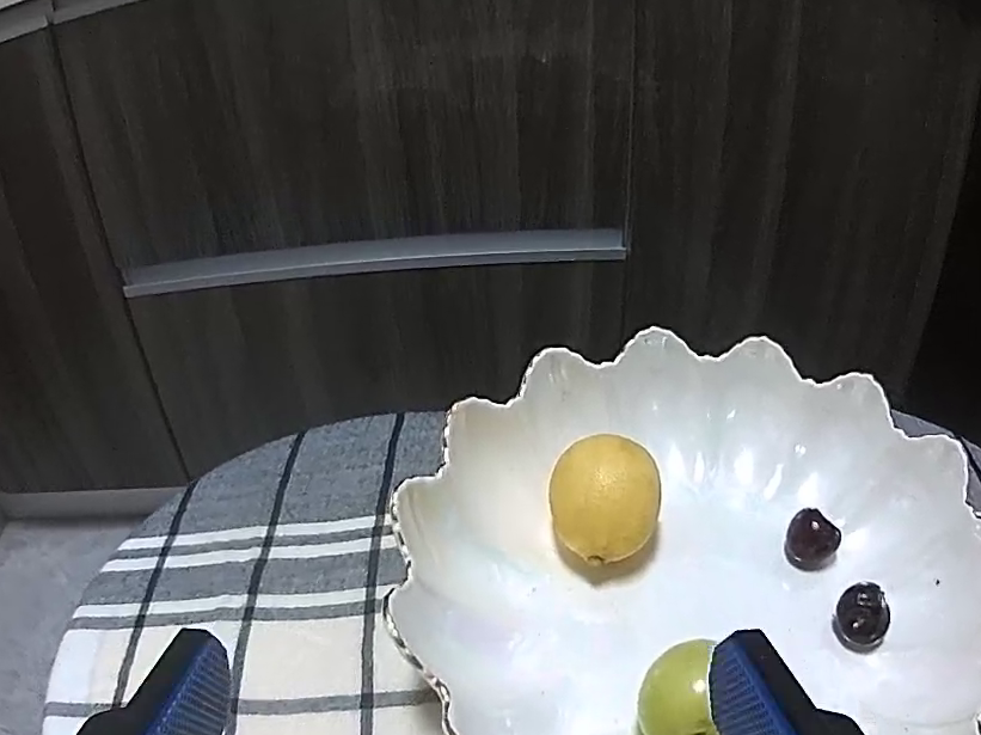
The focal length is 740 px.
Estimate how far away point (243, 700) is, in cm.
31.3
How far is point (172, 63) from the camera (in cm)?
62.7
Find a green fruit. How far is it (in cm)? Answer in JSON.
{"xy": [673, 697], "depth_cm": 25.4}
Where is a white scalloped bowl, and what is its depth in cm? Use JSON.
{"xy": [534, 654], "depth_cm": 32.1}
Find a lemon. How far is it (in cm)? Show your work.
Location: (607, 491)
Edge pixels: (604, 434), (604, 563)
Size in the image = 563 - 434 = 129 px
True size: about 6.0 cm
Distance from the camera = focal length * true size / size in the image = 740 * 6.0 / 129 = 34.4 cm
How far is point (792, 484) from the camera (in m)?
0.372
